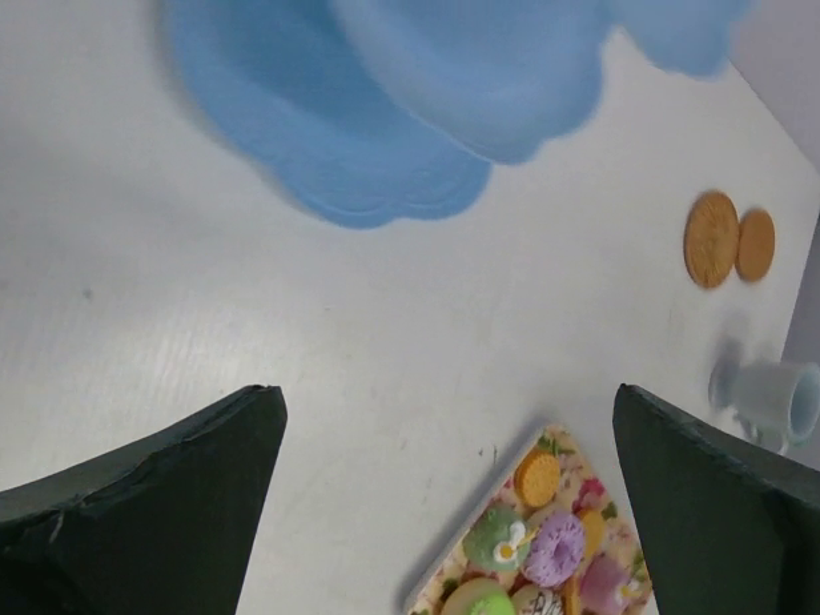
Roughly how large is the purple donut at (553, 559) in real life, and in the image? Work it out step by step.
Real span ≈ 6.5 cm
Opposite edges: (539, 585), (574, 516)
Span in the image = sqrt((574 - 539)^2 + (585 - 516)^2) = 77 px
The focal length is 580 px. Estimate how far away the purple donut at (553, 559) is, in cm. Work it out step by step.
Depth = focal length * real span / span in the image = 580 * 6.5 / 77 = 49.0 cm
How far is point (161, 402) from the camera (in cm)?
32.5
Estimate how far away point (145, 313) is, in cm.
31.5
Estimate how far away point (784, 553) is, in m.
0.07
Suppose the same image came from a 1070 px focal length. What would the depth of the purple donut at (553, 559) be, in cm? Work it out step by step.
Depth = focal length * real span / span in the image = 1070 * 6.5 / 77 = 90.3 cm
